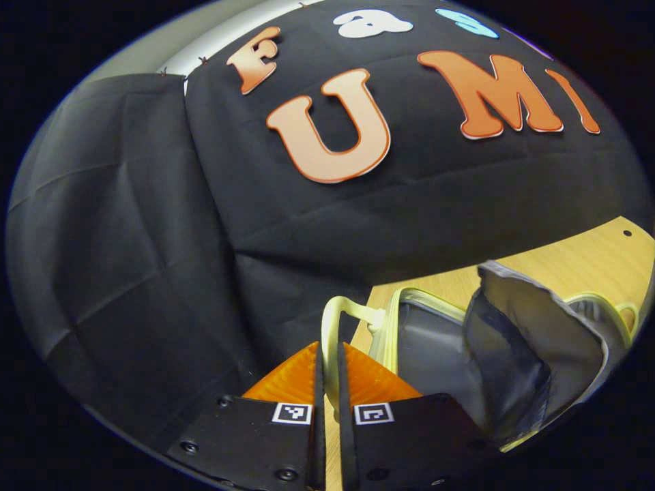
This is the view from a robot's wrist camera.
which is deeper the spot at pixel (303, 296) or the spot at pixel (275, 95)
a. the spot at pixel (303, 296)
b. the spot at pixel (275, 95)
a
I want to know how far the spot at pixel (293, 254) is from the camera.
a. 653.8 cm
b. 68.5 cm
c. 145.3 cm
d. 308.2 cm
b
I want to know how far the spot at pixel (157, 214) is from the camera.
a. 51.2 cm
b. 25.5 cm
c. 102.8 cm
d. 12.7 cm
a
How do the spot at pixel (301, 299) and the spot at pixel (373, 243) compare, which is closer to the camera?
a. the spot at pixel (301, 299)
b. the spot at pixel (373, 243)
b
